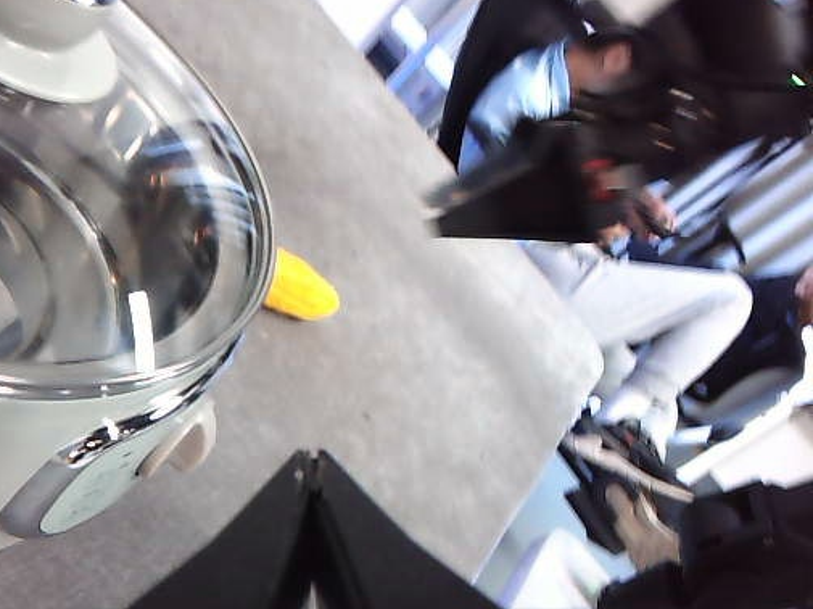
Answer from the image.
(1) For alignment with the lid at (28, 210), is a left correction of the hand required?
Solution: Yes
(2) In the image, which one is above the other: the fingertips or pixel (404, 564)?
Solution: The fingertips
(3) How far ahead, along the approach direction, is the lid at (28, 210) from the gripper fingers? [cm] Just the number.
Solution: 24.1
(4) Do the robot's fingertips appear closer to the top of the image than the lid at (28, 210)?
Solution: No
